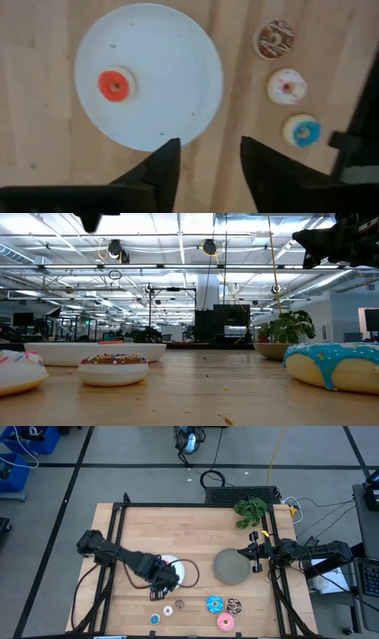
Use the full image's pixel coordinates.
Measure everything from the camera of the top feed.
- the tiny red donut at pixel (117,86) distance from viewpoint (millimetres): 259
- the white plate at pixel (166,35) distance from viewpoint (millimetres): 252
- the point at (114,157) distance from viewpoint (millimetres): 307
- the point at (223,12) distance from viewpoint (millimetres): 245
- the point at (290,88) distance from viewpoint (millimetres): 258
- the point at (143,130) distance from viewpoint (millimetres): 283
